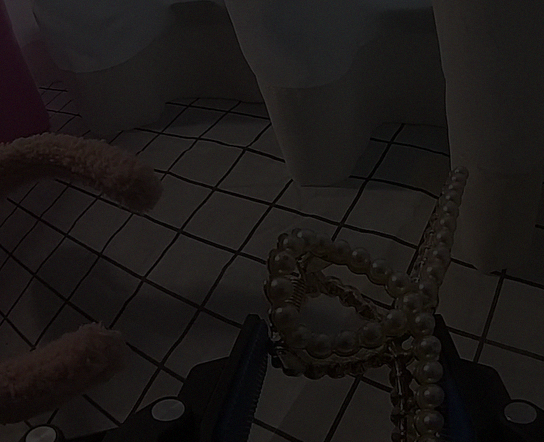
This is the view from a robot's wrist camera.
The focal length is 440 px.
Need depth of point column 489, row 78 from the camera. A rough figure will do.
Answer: It's 0.14m away.
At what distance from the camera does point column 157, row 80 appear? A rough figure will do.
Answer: Maybe 0.35m.
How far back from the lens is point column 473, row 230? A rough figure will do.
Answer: The camera is 0.19m from point column 473, row 230.
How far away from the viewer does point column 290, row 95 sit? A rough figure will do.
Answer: Depth: 0.24m.
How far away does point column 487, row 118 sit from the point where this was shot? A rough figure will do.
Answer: 0.16m or so.
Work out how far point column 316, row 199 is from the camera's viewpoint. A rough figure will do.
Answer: It's roughly 0.26m from the lens.
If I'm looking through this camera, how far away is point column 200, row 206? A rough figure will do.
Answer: That's 0.28m.
